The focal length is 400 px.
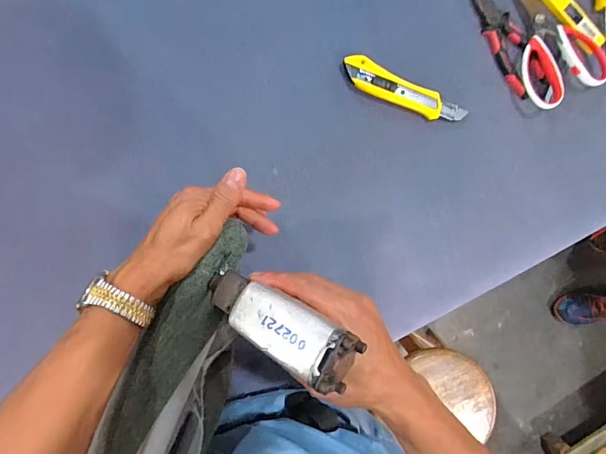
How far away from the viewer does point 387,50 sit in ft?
1.731

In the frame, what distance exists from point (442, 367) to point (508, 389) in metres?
0.691

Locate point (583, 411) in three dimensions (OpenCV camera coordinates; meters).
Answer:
(0.981, 0.648, 1.397)

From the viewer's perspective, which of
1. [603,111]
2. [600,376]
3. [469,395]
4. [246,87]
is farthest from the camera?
[600,376]

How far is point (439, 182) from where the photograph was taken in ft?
1.798

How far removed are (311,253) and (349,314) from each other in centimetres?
21.9

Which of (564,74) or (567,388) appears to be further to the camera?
(567,388)

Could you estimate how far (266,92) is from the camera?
50.1 centimetres

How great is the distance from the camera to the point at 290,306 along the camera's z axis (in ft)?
0.913

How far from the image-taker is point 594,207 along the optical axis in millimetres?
586

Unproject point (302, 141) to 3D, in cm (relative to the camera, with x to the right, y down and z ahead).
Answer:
(-0.1, -11.0, 51.0)

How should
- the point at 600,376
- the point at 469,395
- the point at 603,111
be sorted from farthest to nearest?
the point at 600,376
the point at 469,395
the point at 603,111

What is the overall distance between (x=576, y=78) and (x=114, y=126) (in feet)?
2.019

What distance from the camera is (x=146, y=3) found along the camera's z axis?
0.489 m

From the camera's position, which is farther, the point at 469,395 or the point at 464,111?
the point at 469,395

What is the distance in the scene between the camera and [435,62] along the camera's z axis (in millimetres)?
531

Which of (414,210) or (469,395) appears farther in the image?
(469,395)

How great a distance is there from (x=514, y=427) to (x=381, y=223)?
4.183 ft

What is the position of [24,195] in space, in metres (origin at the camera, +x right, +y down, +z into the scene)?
(-0.344, -0.039, 0.492)

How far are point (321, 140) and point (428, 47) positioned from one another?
19.4cm

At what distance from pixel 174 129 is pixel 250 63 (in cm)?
12.9

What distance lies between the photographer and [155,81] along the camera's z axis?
50.4 centimetres

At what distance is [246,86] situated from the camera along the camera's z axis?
50.2cm
